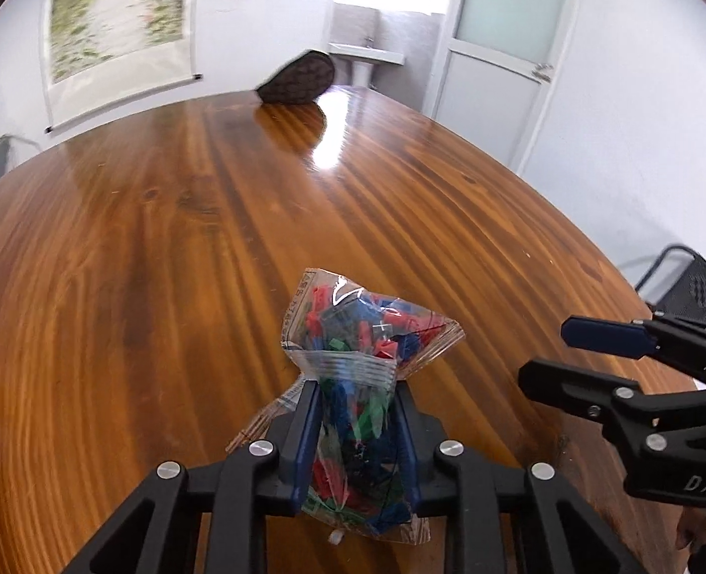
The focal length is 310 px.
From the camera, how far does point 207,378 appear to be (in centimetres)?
13.6

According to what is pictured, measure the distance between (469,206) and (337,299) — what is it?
216 millimetres

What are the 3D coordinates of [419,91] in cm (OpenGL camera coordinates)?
(46.5, 140.1, -185.0)

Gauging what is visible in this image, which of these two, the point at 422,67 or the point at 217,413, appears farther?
the point at 422,67

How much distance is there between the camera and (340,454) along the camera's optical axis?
0.328 ft

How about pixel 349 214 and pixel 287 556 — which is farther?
pixel 349 214

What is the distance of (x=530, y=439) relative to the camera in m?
0.134

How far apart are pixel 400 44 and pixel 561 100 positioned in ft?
4.470

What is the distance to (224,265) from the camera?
189mm

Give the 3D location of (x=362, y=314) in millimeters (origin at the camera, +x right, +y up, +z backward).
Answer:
(4, -11, -120)

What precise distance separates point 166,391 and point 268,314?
0.232 feet

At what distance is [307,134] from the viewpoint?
0.360 metres

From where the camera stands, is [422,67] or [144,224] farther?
[422,67]

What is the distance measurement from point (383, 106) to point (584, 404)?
59.1 cm

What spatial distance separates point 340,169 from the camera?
297 millimetres

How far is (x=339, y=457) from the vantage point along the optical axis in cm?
10.0

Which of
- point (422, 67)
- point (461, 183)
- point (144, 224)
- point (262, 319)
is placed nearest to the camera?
point (262, 319)

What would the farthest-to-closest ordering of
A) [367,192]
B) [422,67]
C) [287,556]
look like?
[422,67] → [367,192] → [287,556]

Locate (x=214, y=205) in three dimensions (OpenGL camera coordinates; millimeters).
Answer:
(-115, 69, -233)

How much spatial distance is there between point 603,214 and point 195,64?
6.574ft

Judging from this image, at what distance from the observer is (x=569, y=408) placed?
8.8 cm

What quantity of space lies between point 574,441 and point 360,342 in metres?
0.148

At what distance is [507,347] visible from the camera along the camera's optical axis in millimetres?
174
